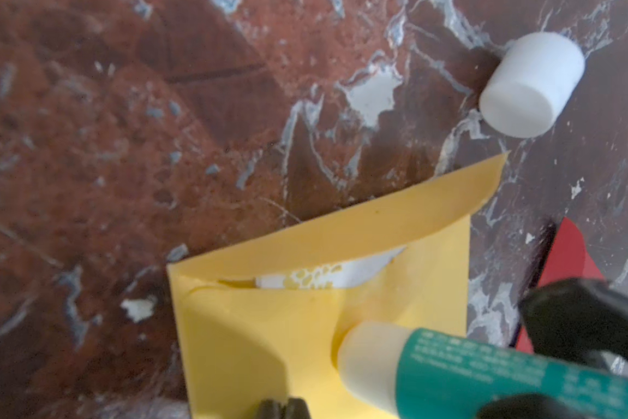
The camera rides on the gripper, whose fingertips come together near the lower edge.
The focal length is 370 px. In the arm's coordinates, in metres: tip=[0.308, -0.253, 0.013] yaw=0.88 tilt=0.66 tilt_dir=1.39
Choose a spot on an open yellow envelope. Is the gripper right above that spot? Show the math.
Open yellow envelope: pixel (253, 332)
Spot straight below the gripper: (273, 408)
Gap right in the image ~ -0.006 m
Gap up in the image ~ 0.023 m
Image right, in the arm's axes = (cos(yaw), sin(yaw)) = (cos(0.88), sin(0.88)) = (0.637, 0.771)
Image up, in the arm's axes = (-sin(yaw), cos(yaw)) = (-0.771, 0.637)
Move = gap right * image right + gap up * image up = -0.006 * (0.637, 0.771) + 0.023 * (-0.771, 0.637) = (-0.022, 0.010) m
New position = tip + move = (0.308, -0.253) + (-0.022, 0.010) = (0.286, -0.243) m
Distance to move = sqrt((-0.022)**2 + 0.010**2) = 0.024 m
Lined up (within 0.02 m)? 0.024 >= 0.02, so no
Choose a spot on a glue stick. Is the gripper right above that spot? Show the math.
Glue stick: pixel (498, 383)
Spot straight below the gripper: (273, 408)
Gap right in the image ~ 0.027 m
Gap up in the image ~ 0.020 m
Image right, in the arm's axes = (cos(yaw), sin(yaw)) = (cos(0.88), sin(0.88)) = (0.637, 0.771)
Image up, in the arm's axes = (-sin(yaw), cos(yaw)) = (-0.771, 0.637)
Move = gap right * image right + gap up * image up = 0.027 * (0.637, 0.771) + 0.020 * (-0.771, 0.637) = (0.002, 0.034) m
New position = tip + move = (0.308, -0.253) + (0.002, 0.034) = (0.310, -0.219) m
Distance to move = sqrt(0.002**2 + 0.034**2) = 0.034 m
Lined up (within 0.02 m)? 0.034 >= 0.02, so no
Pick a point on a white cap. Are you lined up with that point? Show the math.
White cap: pixel (532, 85)
Spot straight below the gripper: (273, 408)
Gap right in the image ~ 0.081 m
Gap up in the image ~ 0.083 m
Image right, in the arm's axes = (cos(yaw), sin(yaw)) = (cos(0.88), sin(0.88)) = (0.637, 0.771)
Image up, in the arm's axes = (-sin(yaw), cos(yaw)) = (-0.771, 0.637)
Move = gap right * image right + gap up * image up = 0.081 * (0.637, 0.771) + 0.083 * (-0.771, 0.637) = (-0.012, 0.115) m
New position = tip + move = (0.308, -0.253) + (-0.012, 0.115) = (0.296, -0.138) m
Distance to move = sqrt((-0.012)**2 + 0.115**2) = 0.116 m
Lined up (within 0.02 m)? 0.116 >= 0.02, so no
